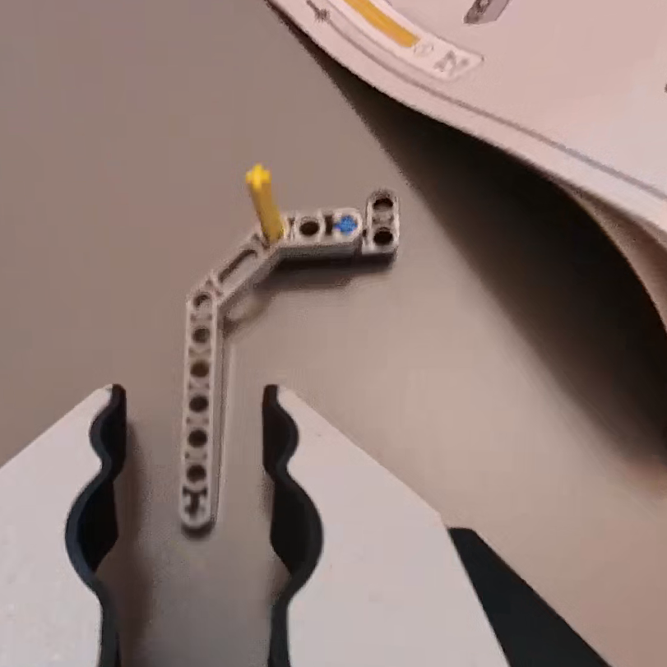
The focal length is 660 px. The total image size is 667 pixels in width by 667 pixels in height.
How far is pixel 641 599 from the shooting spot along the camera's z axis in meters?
0.138

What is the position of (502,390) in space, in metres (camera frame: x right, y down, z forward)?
(0.035, 0.014, 0.157)

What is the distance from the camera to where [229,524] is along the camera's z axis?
146mm

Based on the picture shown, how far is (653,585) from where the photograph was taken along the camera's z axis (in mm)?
139

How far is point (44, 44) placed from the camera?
0.206 m

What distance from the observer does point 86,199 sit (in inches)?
7.23

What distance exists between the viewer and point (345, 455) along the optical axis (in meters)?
0.109

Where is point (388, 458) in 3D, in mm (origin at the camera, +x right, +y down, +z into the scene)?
(11, 29, 151)

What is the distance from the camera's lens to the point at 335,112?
18.9 cm

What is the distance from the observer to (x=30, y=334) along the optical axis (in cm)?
16.8

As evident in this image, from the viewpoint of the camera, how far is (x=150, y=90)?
19.6 cm

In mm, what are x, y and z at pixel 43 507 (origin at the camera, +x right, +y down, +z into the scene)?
(-42, 25, 86)
